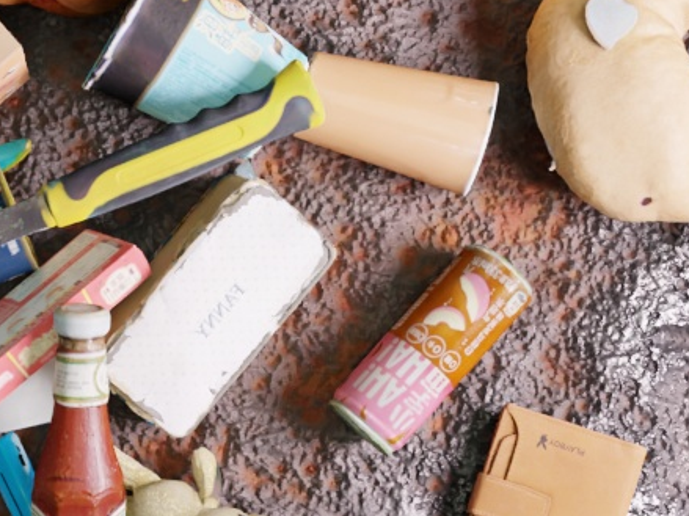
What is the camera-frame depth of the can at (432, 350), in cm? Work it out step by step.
Opposite edges: (508, 261), (357, 431)
Real span across the view ≈ 15.2 cm
Apparent span = √((508 − 357)² + (431 − 261)²) = 227 px
Focal length ≈ 1440 px
Distance = focal length × real span / apparent span = 1440 × 15.2 / 227 = 96.4 cm
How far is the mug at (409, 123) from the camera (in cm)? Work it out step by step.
Opposite edges: (309, 68), (497, 101)
Real span across the view ≈ 12.7 cm
Apparent span = √((497 − 309)² + (101 − 68)²) = 191 px
Distance = focal length × real span / apparent span = 1440 × 12.7 / 191 = 95.7 cm
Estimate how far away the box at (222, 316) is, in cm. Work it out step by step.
Opposite edges: (291, 204), (125, 402)
Real span across the view ≈ 17.0 cm
Apparent span = √((291 − 125)² + (402 − 204)²) = 258 px
Distance = focal length × real span / apparent span = 1440 × 17.0 / 258 = 94.9 cm
